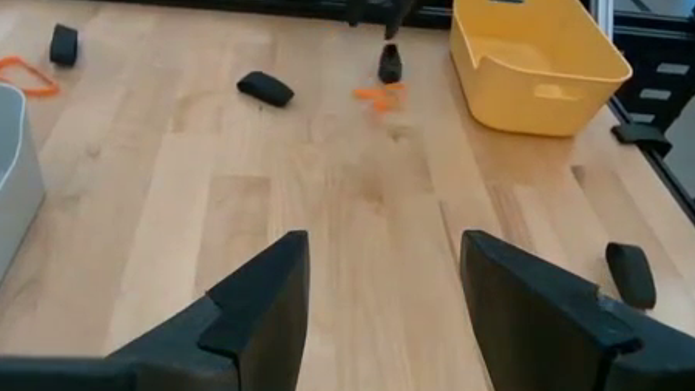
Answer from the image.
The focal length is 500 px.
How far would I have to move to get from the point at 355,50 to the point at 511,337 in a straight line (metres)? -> 0.527
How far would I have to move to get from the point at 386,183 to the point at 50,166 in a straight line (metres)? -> 0.272
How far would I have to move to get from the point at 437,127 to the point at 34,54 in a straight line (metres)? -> 0.409
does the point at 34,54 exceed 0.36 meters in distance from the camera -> yes
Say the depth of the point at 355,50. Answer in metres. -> 0.575
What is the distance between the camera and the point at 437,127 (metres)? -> 0.493
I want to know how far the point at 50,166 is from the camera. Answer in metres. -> 0.390
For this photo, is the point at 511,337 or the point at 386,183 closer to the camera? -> point at 511,337
